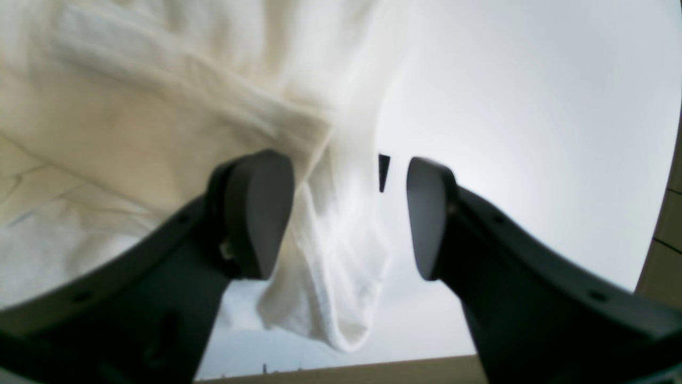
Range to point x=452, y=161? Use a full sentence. In camera coordinates, point x=452, y=161 has a depth of 7.1 inches.
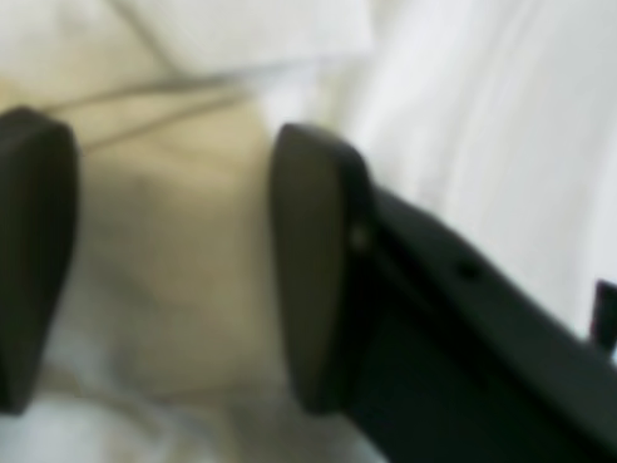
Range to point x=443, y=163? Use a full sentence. In camera coordinates, point x=443, y=163 has a depth of 6.2 inches.
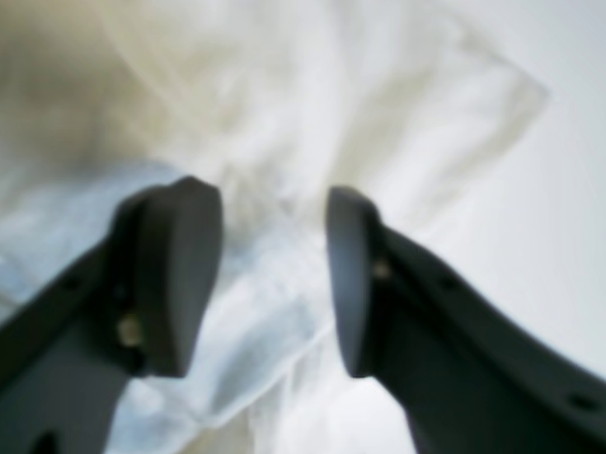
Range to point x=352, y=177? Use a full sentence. In camera coordinates, point x=352, y=177 has a depth of 7.0 inches.
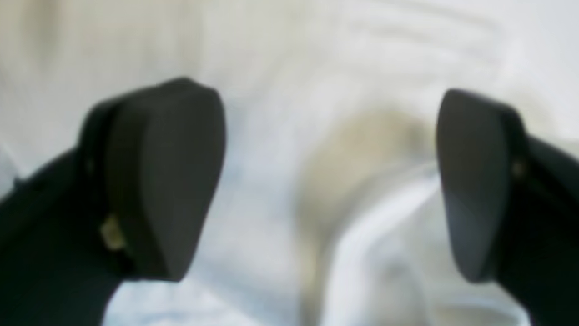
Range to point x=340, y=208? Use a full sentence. In camera coordinates, point x=340, y=208 has a depth of 6.7 inches.
